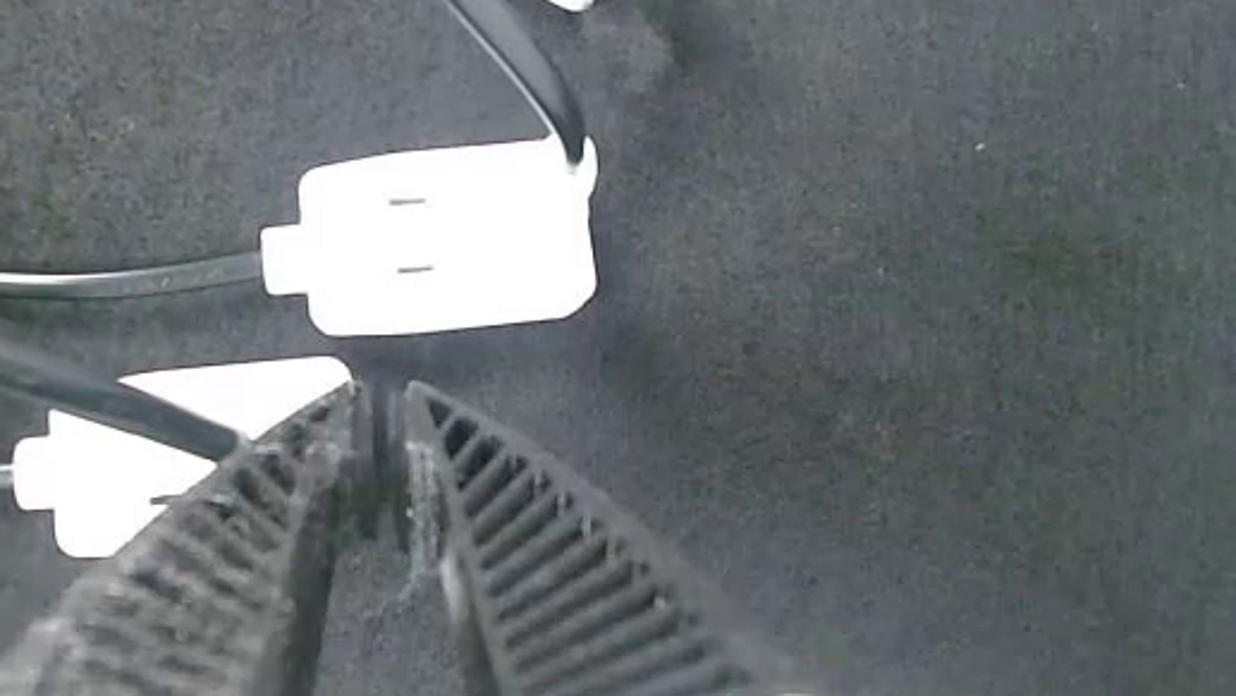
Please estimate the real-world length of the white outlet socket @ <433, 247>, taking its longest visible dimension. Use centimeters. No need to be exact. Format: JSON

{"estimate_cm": 6}

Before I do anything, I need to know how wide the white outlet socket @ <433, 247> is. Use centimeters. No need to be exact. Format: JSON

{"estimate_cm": 3}

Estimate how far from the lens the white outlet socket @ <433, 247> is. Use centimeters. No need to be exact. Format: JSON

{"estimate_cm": 18}

